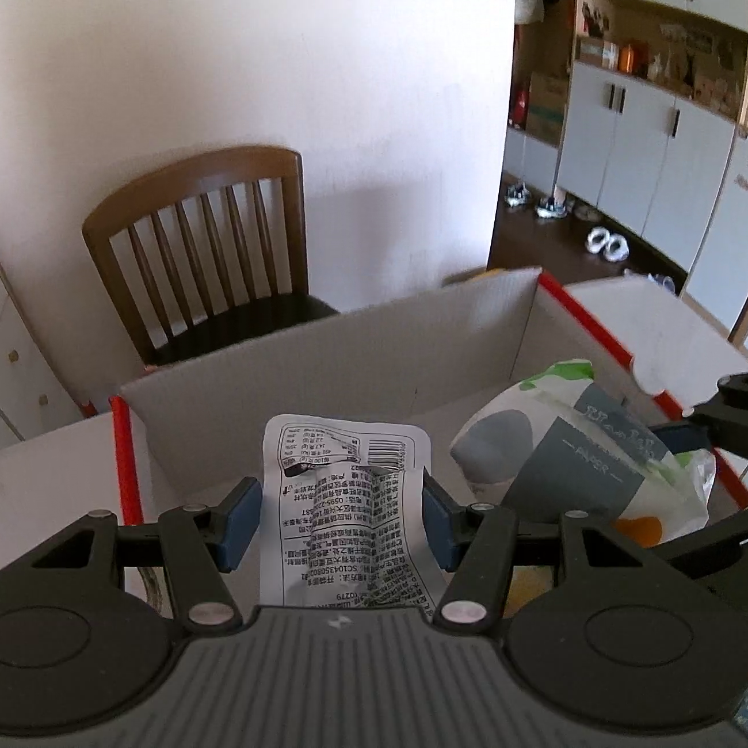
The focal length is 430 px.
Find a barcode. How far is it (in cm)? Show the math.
Pixel: (385, 453)
Endpoints: (367, 454), (404, 454)
Apparent span = 404 − 367 = 37 px
Physical span ≈ 1.4 cm
Depth = focal length × physical span / apparent span = 430 × 1.4 / 37 = 16.3 cm
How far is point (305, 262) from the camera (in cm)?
95.0
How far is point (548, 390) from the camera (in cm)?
16.1
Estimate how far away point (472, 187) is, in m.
1.055
